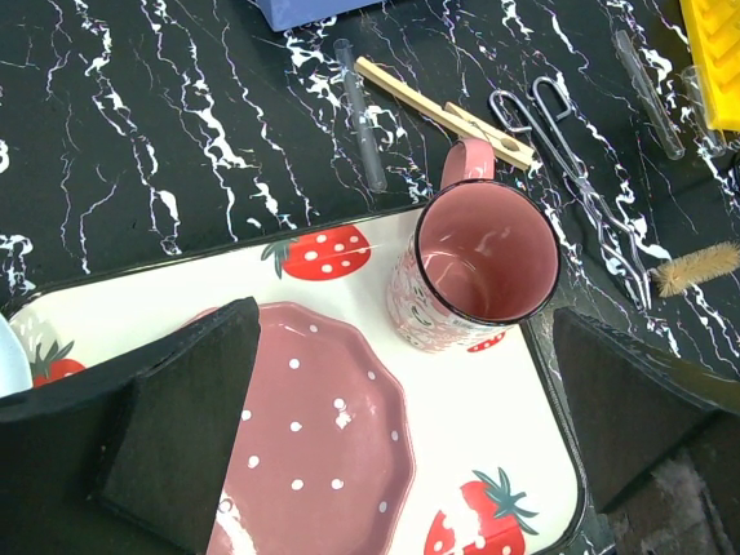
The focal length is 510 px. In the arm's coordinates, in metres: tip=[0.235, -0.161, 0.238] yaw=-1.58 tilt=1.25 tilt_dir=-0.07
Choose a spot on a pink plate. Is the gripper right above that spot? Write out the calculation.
Pink plate: at (319, 474)
Where the gripper would land: (351, 389)
Gap right in the picture ≈ -0.018 m
Gap up in the picture ≈ -0.053 m
Picture right, in the arm's axes = (cos(yaw), sin(yaw)) = (cos(-1.58), sin(-1.58)) = (-0.009, -1.000)
Picture up, in the arm's axes = (-sin(yaw), cos(yaw)) = (1.000, -0.009)
Move = gap right · picture right + gap up · picture up = -0.018 · (-0.009, -1.000) + (-0.053) · (1.000, -0.009) = (-0.053, 0.018) m
Target = tip + move = (0.235, -0.161) + (-0.053, 0.018) = (0.182, -0.143) m
Distance to move = √((-0.053)² + 0.018²) = 0.056 m
Lined up (within 0.02 m)? 0.056 ≥ 0.02, so no
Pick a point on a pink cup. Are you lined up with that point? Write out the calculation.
Pink cup: at (478, 270)
Where the gripper would land: (351, 389)
Gap right in the picture ≈ 0.090 m
Gap up in the picture ≈ 0.090 m
Picture right, in the arm's axes = (cos(yaw), sin(yaw)) = (cos(-1.58), sin(-1.58)) = (-0.009, -1.000)
Picture up, in the arm's axes = (-sin(yaw), cos(yaw)) = (1.000, -0.009)
Move = gap right · picture right + gap up · picture up = 0.090 · (-0.009, -1.000) + 0.090 · (1.000, -0.009) = (0.089, -0.091) m
Target = tip + move = (0.235, -0.161) + (0.089, -0.091) = (0.324, -0.252) m
Distance to move = √(0.089² + (-0.091)²) = 0.127 m
Lined up (within 0.02 m)? 0.127 ≥ 0.02, so no
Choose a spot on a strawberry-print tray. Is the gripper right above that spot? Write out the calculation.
Strawberry-print tray: at (492, 487)
Where the gripper would land: (351, 389)
Gap right in the picture ≈ 0.103 m
Gap up in the picture ≈ -0.062 m
Picture right, in the arm's axes = (cos(yaw), sin(yaw)) = (cos(-1.58), sin(-1.58)) = (-0.009, -1.000)
Picture up, in the arm's axes = (-sin(yaw), cos(yaw)) = (1.000, -0.009)
Move = gap right · picture right + gap up · picture up = 0.103 · (-0.009, -1.000) + (-0.062) · (1.000, -0.009) = (-0.063, -0.102) m
Target = tip + move = (0.235, -0.161) + (-0.063, -0.102) = (0.172, -0.263) m
Distance to move = √((-0.063)² + (-0.102)²) = 0.120 m
Lined up (within 0.02 m)? 0.120 ≥ 0.02, so no
